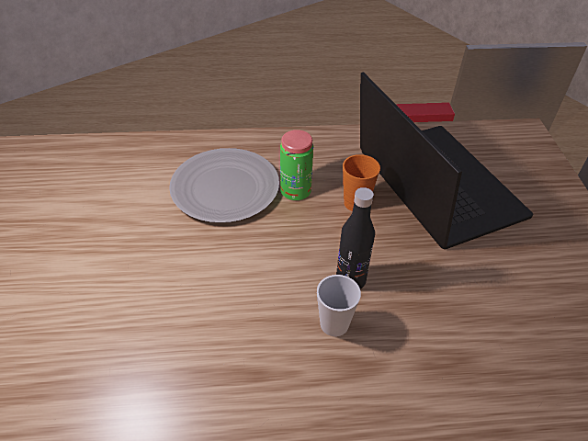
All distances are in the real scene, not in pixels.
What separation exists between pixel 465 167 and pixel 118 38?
2.64m

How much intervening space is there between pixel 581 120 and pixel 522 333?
98.36 inches

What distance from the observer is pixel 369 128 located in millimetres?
1204

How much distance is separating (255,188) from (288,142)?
166 millimetres

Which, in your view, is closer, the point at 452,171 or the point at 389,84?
the point at 452,171

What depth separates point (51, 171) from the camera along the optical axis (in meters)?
1.24

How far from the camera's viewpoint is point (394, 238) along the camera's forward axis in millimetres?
1113

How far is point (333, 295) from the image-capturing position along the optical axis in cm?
94.8

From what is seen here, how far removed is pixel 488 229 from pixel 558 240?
0.489 ft

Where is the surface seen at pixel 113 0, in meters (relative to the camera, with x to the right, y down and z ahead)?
(-1.048, -1.278, 3.058)

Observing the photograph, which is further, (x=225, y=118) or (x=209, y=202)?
(x=225, y=118)

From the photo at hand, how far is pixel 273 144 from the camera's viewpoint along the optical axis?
132.2cm

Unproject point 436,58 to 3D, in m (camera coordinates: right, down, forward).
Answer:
(0.936, -1.063, 3.451)

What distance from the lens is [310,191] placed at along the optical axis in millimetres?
1186

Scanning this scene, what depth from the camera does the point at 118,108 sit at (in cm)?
300.7

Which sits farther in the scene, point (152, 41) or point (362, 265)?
point (152, 41)

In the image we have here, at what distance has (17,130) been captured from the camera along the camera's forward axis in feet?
9.38
